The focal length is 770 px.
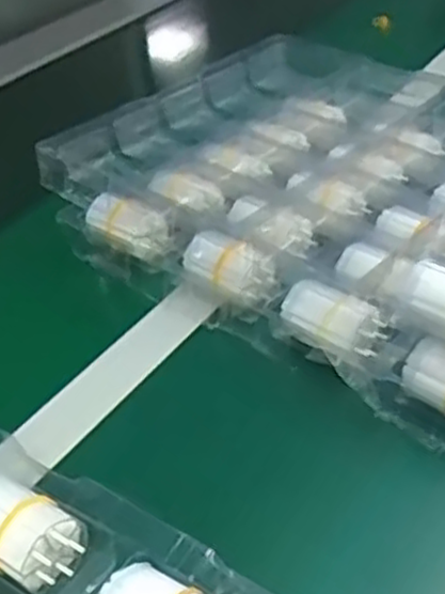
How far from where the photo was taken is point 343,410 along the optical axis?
0.429 m

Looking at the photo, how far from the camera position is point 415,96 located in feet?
2.118

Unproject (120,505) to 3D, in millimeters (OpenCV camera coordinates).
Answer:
(-50, 102, 371)

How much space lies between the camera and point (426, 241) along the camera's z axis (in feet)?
1.651

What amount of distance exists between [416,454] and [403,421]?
22mm

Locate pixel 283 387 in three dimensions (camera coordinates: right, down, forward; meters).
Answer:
(0.037, 0.055, 0.455)

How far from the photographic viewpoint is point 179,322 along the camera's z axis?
520 millimetres

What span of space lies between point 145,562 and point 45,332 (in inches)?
61.65

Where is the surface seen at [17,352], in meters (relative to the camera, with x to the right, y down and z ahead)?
(-0.475, 0.136, 1.865)

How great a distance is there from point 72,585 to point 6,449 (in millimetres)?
88

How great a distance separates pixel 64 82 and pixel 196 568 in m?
1.522

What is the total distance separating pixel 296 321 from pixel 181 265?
0.096 metres

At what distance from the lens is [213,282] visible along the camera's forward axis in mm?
512

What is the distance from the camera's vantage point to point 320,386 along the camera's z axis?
442 mm

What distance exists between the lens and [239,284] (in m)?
0.500

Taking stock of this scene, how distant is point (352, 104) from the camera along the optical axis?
0.633 meters

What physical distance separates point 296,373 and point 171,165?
8.71 inches

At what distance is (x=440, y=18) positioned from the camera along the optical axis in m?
0.978
